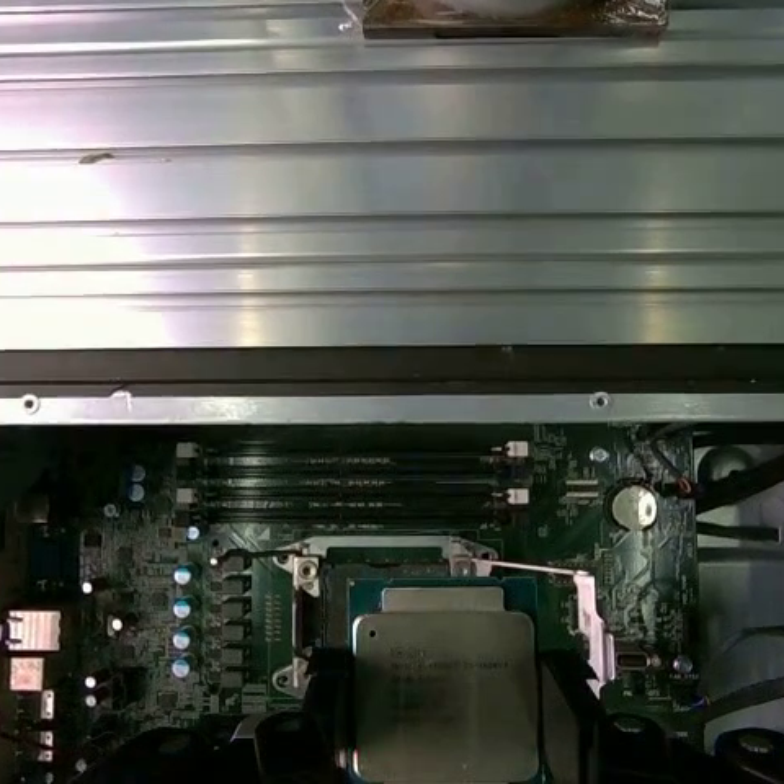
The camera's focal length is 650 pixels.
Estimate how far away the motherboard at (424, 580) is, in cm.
29.6
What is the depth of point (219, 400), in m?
0.155
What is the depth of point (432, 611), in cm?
14.4
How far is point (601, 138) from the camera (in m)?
0.335
